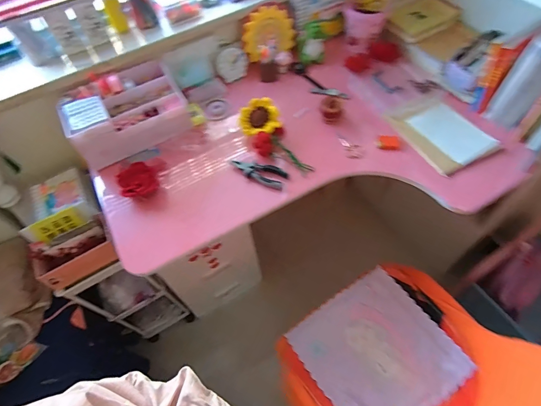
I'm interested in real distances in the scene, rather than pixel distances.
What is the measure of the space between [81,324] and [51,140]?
540 mm

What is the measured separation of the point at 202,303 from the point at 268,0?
1131 mm

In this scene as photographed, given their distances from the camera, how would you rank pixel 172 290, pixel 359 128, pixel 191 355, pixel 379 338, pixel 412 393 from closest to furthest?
pixel 412 393 → pixel 379 338 → pixel 359 128 → pixel 172 290 → pixel 191 355

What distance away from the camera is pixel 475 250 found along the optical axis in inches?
50.39

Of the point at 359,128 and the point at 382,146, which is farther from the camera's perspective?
the point at 359,128

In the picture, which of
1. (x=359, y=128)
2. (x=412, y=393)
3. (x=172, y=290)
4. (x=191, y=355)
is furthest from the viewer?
(x=191, y=355)

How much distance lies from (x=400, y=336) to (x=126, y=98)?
98.2 cm

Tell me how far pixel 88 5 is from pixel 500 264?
1.408 metres

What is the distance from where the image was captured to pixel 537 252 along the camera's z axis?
1.075 meters

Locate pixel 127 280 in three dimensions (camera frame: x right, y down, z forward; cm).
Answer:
(-46.3, 25.0, 110.0)

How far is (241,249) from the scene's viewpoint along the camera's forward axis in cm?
113.1

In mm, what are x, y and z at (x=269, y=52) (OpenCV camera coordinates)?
(-4, -441, 985)

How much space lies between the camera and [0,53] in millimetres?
895

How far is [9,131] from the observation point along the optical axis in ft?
2.913

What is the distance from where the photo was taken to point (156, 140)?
942 millimetres

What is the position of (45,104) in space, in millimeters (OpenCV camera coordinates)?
(-596, -260, 900)

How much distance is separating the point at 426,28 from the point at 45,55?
43.53 inches

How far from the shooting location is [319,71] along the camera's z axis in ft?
3.883

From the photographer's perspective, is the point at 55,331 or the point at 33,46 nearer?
the point at 33,46

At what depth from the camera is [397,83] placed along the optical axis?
99.4 centimetres

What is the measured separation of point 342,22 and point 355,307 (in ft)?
2.984

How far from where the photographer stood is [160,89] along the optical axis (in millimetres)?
945

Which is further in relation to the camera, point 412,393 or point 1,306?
point 1,306
